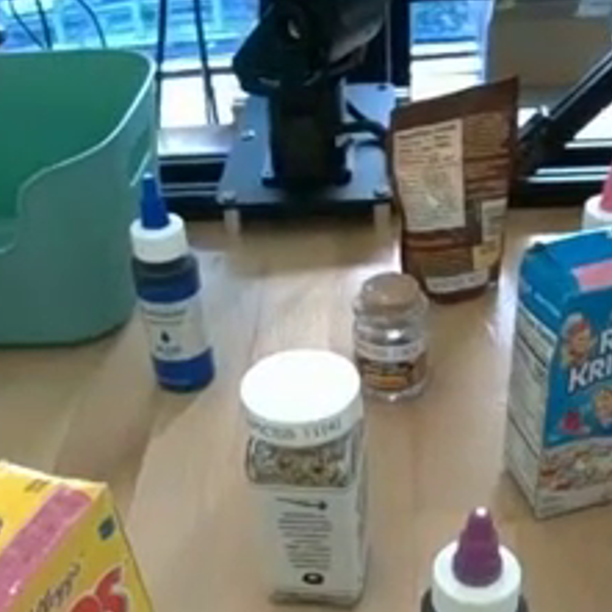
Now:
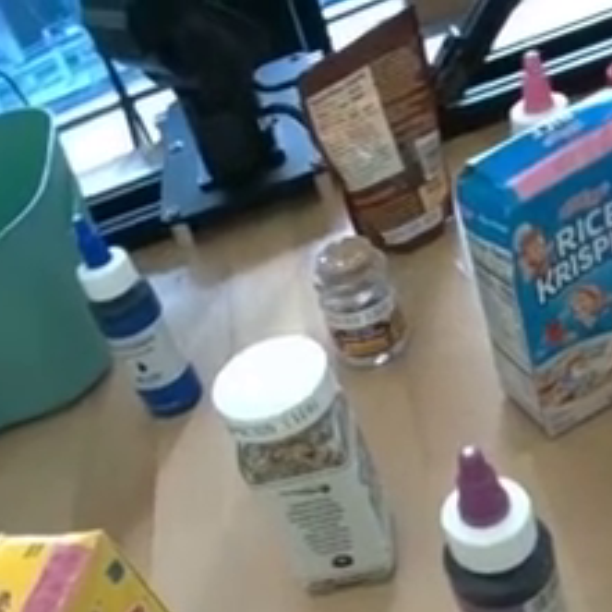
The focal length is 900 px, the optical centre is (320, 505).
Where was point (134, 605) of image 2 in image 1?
[114, 565]
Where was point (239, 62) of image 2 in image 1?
[332, 75]
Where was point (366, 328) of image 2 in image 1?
[391, 364]
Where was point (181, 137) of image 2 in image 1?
[255, 127]
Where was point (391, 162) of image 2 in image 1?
[455, 214]
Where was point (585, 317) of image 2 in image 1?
[604, 415]
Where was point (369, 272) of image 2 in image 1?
[409, 313]
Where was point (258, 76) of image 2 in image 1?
[347, 93]
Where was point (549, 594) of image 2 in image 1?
out of view
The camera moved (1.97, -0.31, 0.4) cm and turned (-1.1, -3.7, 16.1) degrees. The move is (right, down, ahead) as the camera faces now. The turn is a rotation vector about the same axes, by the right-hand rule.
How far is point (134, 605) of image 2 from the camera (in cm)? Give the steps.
Match in image 1: (114, 565)
Lens distortion: small
With the camera's turn undone = (114, 565) rotated by (1.1, 3.7, -16.1) degrees = (196, 593)
Shift in x = 196 - 134 = 62 px
Pixels from centre = 196 - 320 = -124 px
Depth = (focal length * move right - pixels from centre * move ahead) / shift = (900 * 1.97 - (-124) * 0.4) / 62 = (1773 - (-49.6)) / 62 = 1822.6 / 62 = 29.4 cm
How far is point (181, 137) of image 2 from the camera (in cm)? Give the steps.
Match in image 1: (255, 127)
Lens distortion: small
With the camera's turn undone = (255, 127) rotated by (1.1, 3.7, -16.1) degrees = (207, 134)
Shift in x = 207 - 181 = 26 px
Pixels from centre = 207 - 320 = -113 px
Depth = (focal length * move right - pixels from centre * move ahead) / shift = (900 * 1.97 - (-113) * 0.4) / 26 = (1773 - (-45.2)) / 26 = 1818.2 / 26 = 69.9 cm
